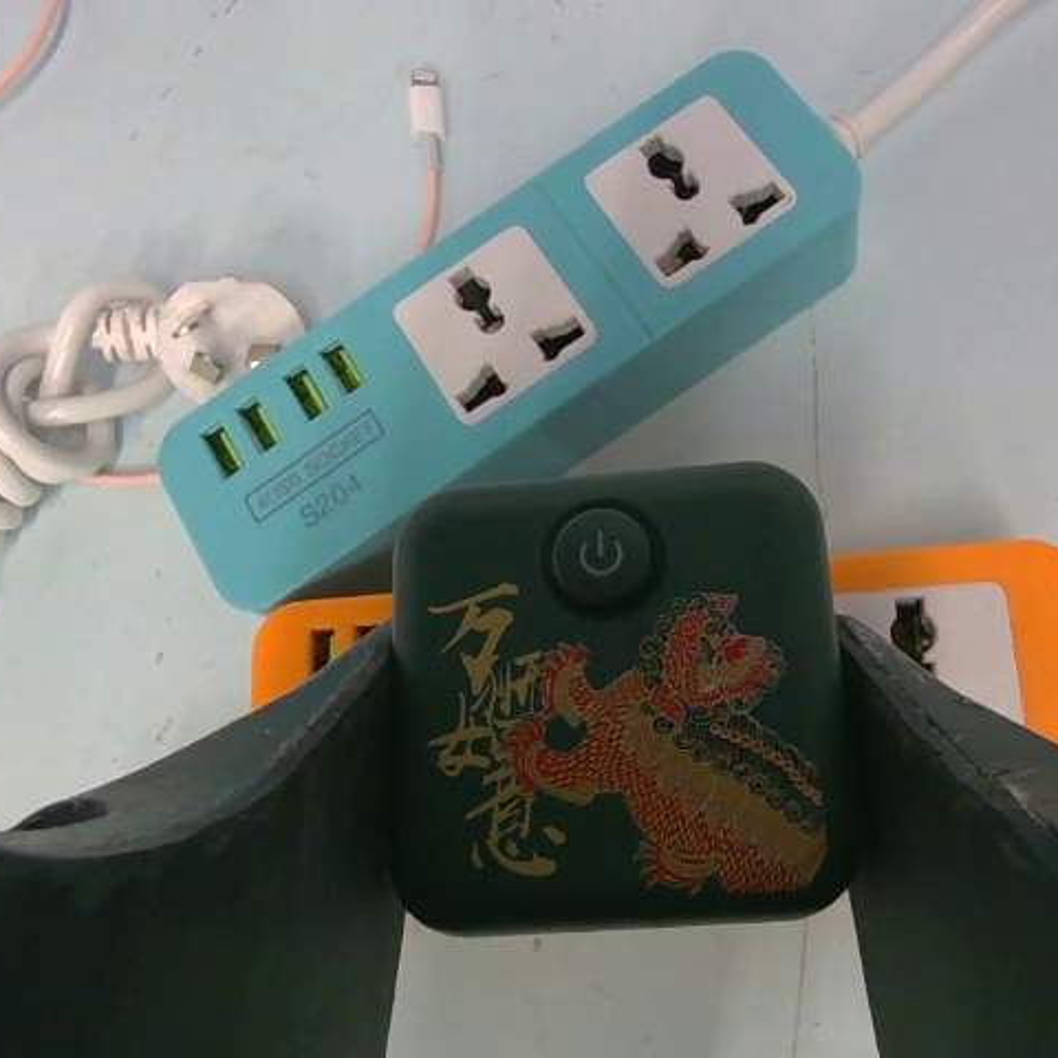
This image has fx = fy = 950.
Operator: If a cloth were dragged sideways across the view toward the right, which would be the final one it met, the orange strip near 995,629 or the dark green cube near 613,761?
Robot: the orange strip
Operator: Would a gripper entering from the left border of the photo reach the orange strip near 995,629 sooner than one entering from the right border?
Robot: no
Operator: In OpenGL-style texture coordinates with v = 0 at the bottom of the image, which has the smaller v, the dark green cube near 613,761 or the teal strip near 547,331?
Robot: the dark green cube
